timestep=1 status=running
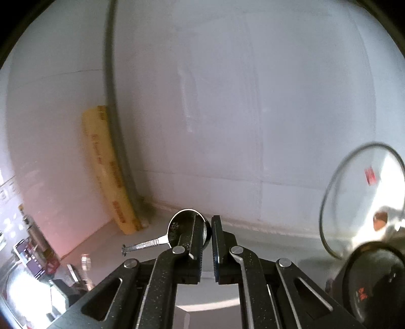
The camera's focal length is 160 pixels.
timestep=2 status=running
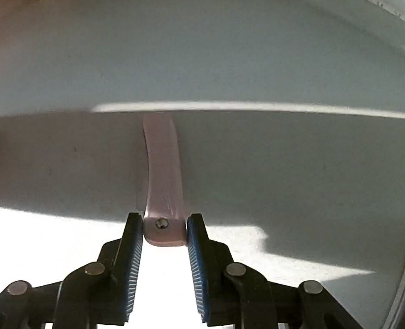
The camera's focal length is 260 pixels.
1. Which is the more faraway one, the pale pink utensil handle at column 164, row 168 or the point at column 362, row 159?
The point at column 362, row 159 is the more distant one.
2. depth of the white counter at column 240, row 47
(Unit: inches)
Close to 9.8 inches.
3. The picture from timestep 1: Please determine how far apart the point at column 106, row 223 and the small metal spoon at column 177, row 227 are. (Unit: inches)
Just about 20.8 inches.
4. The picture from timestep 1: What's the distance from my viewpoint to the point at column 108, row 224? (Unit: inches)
19.6 inches or so.
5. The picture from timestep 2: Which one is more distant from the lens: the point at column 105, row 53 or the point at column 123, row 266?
The point at column 105, row 53 lies farther out.
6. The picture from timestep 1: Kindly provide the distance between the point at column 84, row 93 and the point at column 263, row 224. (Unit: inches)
28.4 inches
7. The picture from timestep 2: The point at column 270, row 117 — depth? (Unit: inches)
Its depth is about 8.4 inches.
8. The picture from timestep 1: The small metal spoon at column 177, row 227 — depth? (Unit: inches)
5.4 inches.
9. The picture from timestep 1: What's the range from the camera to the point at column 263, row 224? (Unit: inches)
About 17.4 inches.
